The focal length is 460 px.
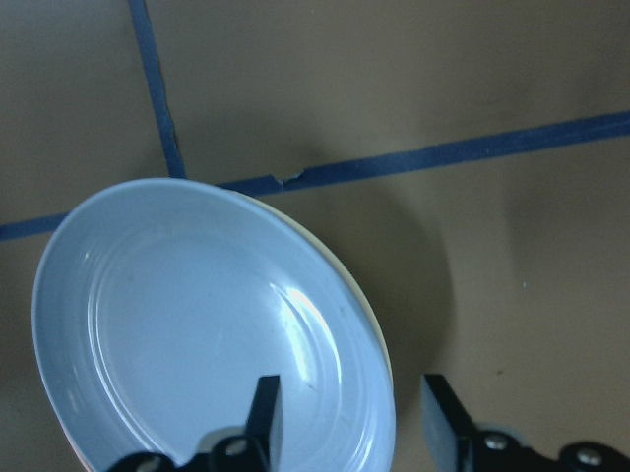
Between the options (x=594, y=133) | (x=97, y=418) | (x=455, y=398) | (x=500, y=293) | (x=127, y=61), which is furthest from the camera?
(x=97, y=418)

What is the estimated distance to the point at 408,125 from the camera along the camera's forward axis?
8.30 inches

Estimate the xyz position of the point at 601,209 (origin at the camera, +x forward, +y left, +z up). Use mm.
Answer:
(198, -123, 11)

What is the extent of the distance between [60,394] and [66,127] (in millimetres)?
154

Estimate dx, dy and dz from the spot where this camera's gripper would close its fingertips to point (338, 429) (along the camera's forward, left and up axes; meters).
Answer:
(0.076, 0.001, -0.042)

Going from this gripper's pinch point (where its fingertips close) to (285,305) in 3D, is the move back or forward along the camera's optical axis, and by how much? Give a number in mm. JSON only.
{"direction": "forward", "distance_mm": 76}

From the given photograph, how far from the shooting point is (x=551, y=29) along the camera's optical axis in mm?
187

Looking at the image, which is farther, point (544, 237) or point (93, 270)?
point (93, 270)

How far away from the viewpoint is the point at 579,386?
0.716 ft

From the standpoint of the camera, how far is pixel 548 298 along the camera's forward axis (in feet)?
0.697

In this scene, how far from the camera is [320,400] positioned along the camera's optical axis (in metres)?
0.240

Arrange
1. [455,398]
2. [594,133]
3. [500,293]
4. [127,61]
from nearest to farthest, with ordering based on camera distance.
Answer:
[455,398] → [594,133] → [500,293] → [127,61]

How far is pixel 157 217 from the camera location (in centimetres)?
23.0

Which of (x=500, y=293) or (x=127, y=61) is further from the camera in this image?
(x=127, y=61)

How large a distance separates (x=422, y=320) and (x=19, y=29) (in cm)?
27.1

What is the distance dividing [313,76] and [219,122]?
0.055 meters

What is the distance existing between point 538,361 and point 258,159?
6.69 inches

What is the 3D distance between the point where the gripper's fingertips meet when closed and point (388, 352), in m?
0.084

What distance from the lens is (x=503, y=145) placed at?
0.202 meters

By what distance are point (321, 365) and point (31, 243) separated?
0.199m

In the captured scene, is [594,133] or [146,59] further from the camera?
[146,59]

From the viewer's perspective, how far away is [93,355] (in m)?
0.268

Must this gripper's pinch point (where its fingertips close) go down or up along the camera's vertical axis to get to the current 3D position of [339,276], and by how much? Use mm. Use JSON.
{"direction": "up", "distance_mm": 39}

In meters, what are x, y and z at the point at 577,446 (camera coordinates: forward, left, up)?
(0.106, -0.061, -0.049)

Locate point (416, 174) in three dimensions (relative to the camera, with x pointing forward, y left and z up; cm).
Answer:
(21.5, -4.7, 2.9)

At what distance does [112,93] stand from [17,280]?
0.145 meters

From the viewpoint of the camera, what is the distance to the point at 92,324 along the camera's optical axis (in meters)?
0.264
